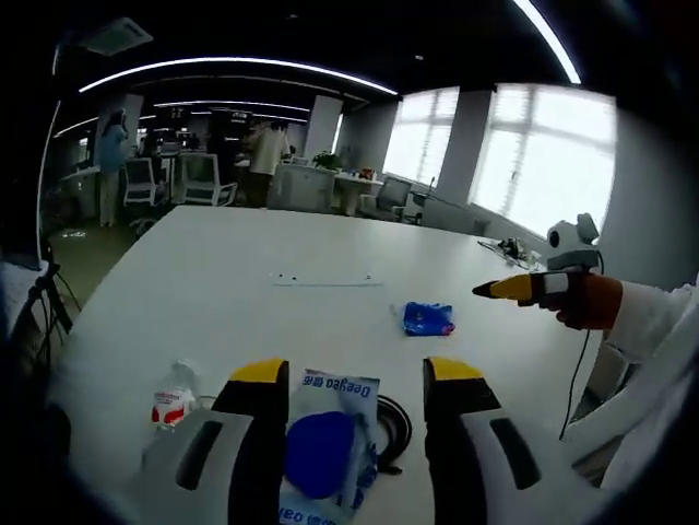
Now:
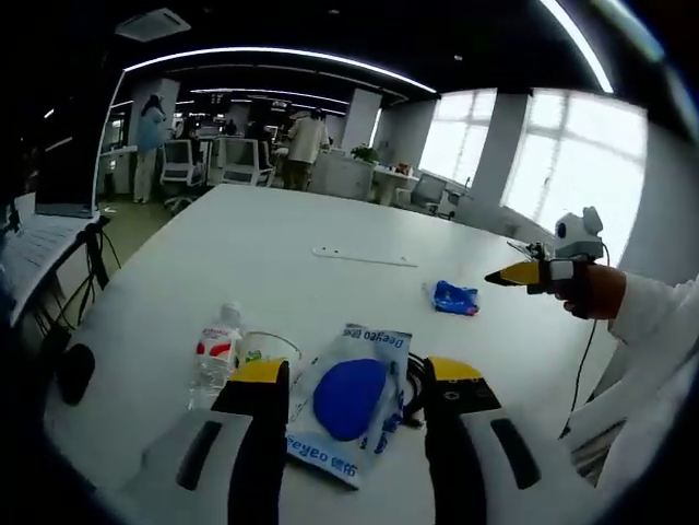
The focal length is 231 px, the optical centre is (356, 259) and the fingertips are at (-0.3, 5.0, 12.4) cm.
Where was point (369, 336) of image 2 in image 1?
[332, 384]
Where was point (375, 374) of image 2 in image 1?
[342, 428]
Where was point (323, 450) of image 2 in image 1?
[297, 510]
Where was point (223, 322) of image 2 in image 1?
[174, 383]
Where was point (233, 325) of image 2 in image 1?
[184, 386]
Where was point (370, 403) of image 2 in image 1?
[341, 458]
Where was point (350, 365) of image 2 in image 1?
[314, 419]
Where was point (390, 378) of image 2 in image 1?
[359, 431]
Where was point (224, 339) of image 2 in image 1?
[176, 404]
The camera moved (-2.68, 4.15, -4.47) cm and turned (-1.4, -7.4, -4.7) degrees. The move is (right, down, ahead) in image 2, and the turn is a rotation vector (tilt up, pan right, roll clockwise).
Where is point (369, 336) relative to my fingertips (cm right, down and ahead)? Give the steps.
Match in image 1: (332, 384)
Lens distortion: too large to triangulate
Estimated depth ~ 31.0 cm
Right of the camera ~ 1.8 cm
Down from the camera ~ 10.7 cm
From the fingertips = (right, down, depth) - fingertips = (1.8, 10.7, 31.0) - (-0.3, 5.0, 12.4) = (2.1, 5.7, 18.6) cm
Is that point where the fingertips would close? no
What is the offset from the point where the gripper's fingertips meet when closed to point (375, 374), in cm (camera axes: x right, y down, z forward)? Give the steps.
Match in image 1: (342, 428)
Lens distortion: too large to triangulate
Estimated depth ~ 25.5 cm
Right of the camera ~ 2.3 cm
Down from the camera ~ 13.9 cm
From the fingertips = (right, down, depth) - fingertips = (2.3, 13.9, 25.5) - (-0.3, 5.0, 12.4) = (2.6, 8.9, 13.1) cm
Is that point where the fingertips would close? no
